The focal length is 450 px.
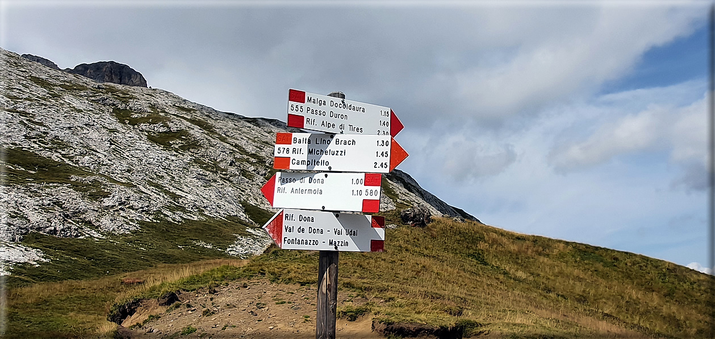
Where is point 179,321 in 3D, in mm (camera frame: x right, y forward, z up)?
(-6059, 15344, -5162)

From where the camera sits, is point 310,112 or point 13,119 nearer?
point 310,112

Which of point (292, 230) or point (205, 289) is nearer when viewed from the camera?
point (292, 230)

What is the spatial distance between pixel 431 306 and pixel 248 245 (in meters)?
35.1

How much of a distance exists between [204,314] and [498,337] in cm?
963

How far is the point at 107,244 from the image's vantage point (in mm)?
38062

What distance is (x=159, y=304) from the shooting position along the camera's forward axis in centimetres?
1719

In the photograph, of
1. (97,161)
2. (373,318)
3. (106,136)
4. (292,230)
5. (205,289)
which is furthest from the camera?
(106,136)

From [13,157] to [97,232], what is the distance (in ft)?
65.9

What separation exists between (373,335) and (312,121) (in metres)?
7.67

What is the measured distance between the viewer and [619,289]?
2997cm

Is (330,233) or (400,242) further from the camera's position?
(400,242)

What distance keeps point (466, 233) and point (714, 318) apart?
19.9m

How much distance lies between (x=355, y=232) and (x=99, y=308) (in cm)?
1720

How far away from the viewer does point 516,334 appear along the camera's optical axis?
13.0 m

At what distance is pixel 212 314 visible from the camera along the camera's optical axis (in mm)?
15406

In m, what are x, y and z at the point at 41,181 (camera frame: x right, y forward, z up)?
(-32.03, 45.81, -1.18)

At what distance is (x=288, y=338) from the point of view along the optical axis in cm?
1305

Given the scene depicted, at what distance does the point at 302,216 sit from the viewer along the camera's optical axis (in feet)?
27.3

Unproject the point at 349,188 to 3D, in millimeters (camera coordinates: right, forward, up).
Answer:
(-145, 8234, -347)

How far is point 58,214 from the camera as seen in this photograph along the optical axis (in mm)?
39469

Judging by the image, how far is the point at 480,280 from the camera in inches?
1115

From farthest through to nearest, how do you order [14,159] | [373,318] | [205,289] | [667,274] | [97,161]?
[97,161]
[14,159]
[667,274]
[205,289]
[373,318]
